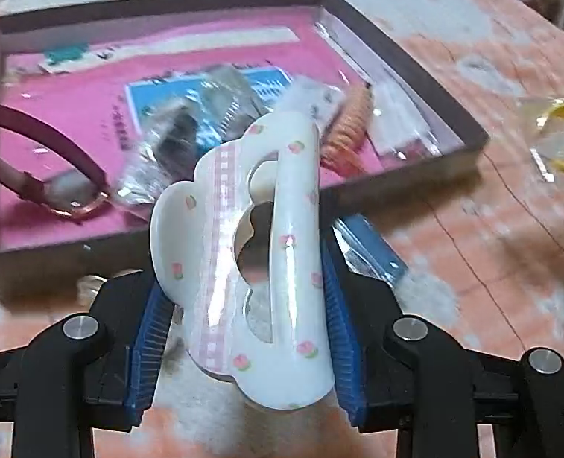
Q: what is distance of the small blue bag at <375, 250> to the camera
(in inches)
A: 8.8in
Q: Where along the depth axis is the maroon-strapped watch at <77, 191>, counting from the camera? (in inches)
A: 8.8in
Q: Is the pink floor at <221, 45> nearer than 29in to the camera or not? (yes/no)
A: yes
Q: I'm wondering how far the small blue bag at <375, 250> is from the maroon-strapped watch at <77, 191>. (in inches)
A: 6.1in
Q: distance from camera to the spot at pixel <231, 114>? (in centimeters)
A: 27.1cm
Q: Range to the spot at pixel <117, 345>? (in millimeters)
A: 79mm
